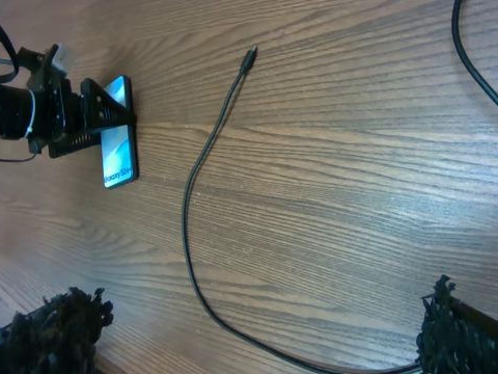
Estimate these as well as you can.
Operator: Is the phone at (118, 136) positioned less than 81 cm from the arm's fingertips? True or false?
Robot: True
